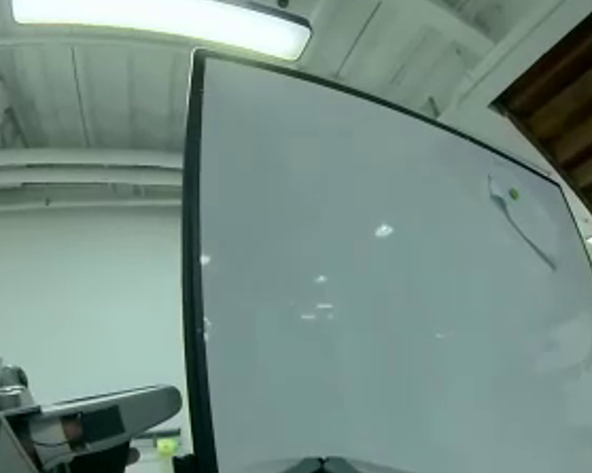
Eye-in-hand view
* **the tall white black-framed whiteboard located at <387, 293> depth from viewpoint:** 44.9 centimeters
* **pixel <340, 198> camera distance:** 50.2 centimeters
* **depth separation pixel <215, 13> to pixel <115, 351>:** 57.9 centimeters
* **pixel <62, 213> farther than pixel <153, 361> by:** 30.4 centimeters
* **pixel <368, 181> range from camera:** 54.9 centimeters
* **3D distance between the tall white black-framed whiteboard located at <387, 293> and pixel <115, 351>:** 189.1 centimeters
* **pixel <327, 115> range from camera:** 59.4 centimeters
